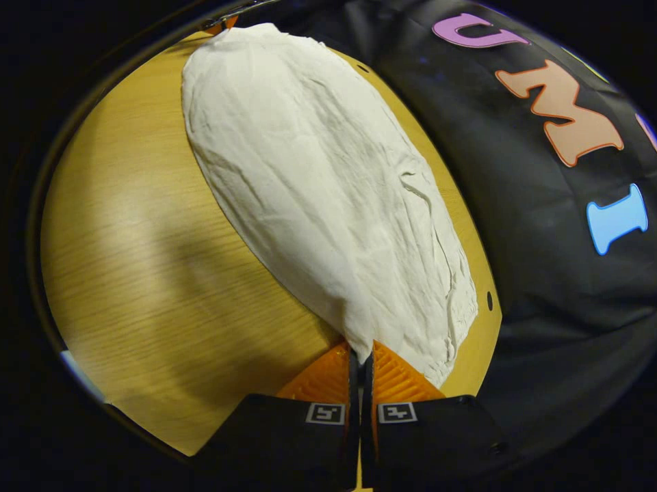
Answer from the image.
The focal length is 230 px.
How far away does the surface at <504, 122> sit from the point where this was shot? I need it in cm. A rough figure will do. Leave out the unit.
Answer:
38
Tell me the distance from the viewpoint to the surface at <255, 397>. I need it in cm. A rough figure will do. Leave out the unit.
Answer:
6
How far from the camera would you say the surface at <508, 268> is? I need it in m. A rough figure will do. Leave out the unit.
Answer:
0.50
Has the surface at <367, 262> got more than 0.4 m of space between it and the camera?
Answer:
nope
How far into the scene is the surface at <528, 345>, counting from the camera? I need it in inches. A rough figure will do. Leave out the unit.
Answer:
18
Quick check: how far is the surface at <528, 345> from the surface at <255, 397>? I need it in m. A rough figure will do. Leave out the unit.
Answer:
0.88
